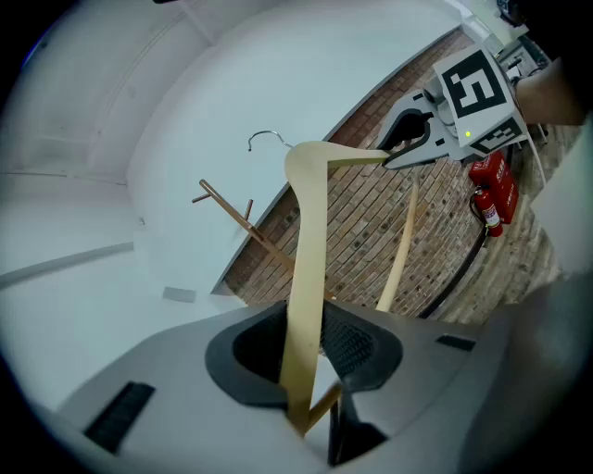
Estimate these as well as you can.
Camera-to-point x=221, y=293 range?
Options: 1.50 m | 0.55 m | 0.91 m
0.91 m
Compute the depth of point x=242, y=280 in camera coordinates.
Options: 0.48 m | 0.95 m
0.95 m
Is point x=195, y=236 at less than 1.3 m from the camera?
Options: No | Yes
Yes
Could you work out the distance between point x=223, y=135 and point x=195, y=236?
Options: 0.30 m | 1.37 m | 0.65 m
0.65 m
